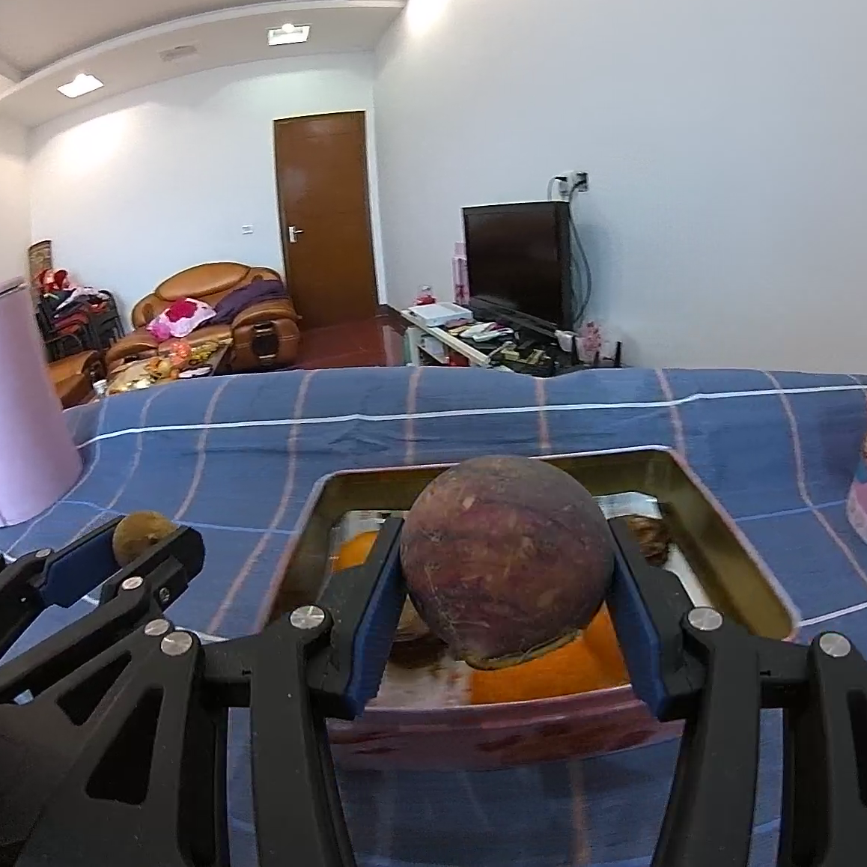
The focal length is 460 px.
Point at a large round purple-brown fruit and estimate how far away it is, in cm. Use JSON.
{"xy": [506, 547], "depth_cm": 8.7}
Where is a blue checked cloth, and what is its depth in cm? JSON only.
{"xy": [203, 456], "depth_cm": 31.3}
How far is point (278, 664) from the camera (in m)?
0.06
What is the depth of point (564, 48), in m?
1.34
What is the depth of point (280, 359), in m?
3.05
